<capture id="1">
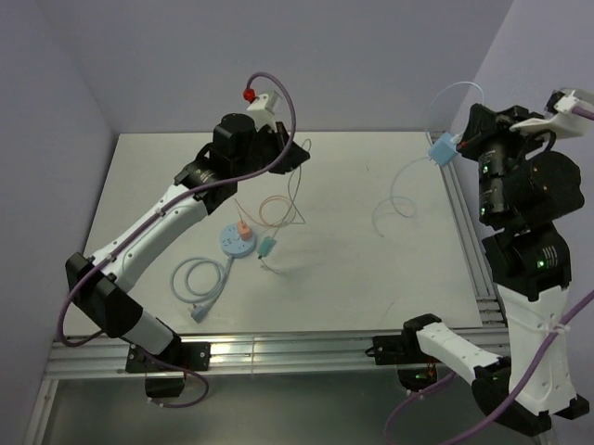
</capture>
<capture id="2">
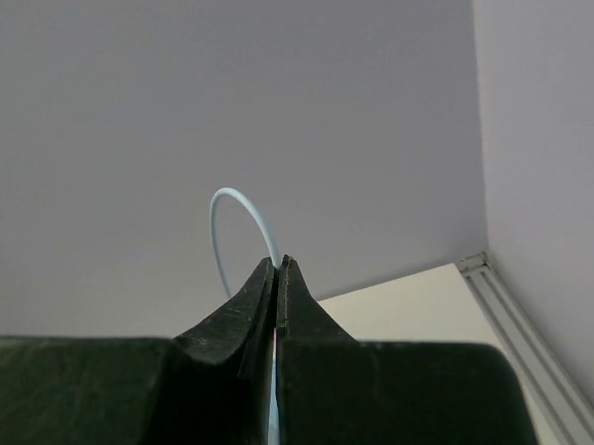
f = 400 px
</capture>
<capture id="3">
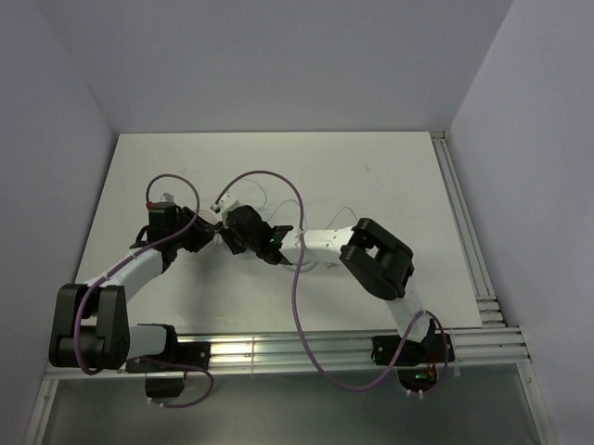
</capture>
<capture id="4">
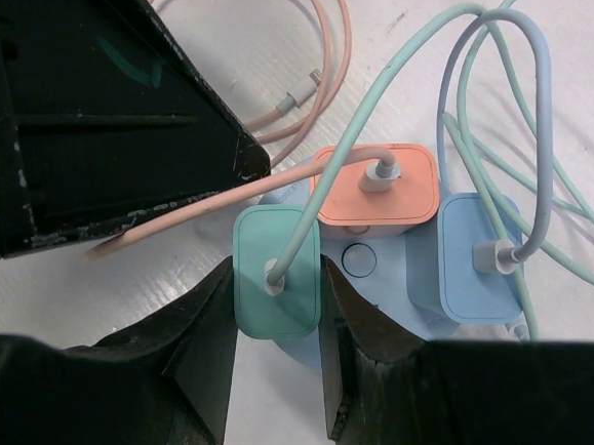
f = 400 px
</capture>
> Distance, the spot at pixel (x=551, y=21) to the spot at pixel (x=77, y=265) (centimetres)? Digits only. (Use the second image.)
82.1
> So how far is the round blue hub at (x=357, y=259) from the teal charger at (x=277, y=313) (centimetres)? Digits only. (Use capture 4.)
7.3
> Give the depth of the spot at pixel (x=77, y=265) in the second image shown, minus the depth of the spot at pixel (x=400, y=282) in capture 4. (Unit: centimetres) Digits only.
57.0
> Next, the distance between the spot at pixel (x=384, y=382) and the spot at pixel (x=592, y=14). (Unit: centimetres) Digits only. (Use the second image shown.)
46.5
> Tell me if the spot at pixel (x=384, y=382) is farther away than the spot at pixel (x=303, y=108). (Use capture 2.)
No
